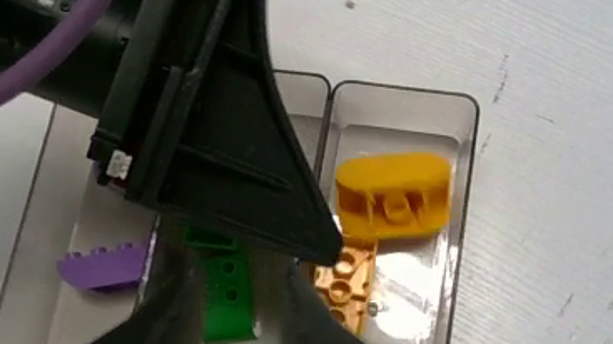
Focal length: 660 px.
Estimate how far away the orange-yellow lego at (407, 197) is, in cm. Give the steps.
Actual size ≈ 6.1 cm
Opposite edges: (338, 197), (448, 197)
Apparent size = 448 - 338 = 110 px
Distance from the camera = focal length × actual size / apparent size = 660 × 6.1 / 110 = 36.6 cm
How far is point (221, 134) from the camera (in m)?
0.237
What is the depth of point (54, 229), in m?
0.418
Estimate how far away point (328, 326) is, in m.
0.107
